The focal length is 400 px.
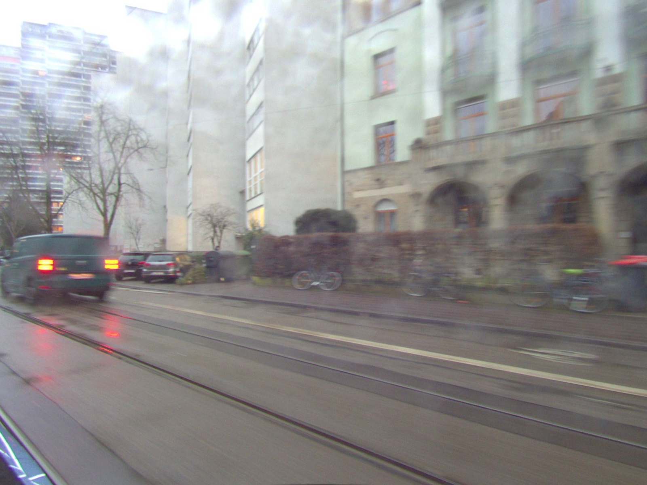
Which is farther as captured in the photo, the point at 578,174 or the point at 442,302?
the point at 578,174

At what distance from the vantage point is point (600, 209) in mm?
11995

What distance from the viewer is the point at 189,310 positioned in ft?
34.4

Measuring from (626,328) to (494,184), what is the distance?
757cm

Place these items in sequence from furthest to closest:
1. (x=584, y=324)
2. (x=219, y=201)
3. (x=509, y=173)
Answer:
1. (x=219, y=201)
2. (x=509, y=173)
3. (x=584, y=324)

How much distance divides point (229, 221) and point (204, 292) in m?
17.4

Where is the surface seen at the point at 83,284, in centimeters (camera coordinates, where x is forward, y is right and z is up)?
(1030, -612, -104)

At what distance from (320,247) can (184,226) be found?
24847 millimetres

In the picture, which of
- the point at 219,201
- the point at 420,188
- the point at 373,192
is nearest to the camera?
the point at 420,188

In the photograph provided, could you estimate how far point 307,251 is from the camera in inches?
573

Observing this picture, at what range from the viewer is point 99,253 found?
421 inches

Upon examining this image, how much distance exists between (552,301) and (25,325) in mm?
11375

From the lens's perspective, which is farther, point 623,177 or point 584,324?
point 623,177

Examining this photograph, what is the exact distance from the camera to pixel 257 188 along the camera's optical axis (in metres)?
27.5

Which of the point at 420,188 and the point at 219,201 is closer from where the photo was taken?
the point at 420,188

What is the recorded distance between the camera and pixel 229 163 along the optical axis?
31.9 m

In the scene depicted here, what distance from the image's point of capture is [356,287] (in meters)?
12.9

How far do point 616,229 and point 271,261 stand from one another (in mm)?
11494

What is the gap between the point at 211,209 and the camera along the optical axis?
31258mm

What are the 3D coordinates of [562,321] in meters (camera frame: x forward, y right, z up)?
(8.59, 5.09, -1.62)

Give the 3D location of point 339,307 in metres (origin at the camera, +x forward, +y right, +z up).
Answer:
(10.32, 0.42, -1.62)

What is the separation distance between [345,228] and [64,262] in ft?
30.5

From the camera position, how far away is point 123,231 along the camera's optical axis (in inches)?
1984
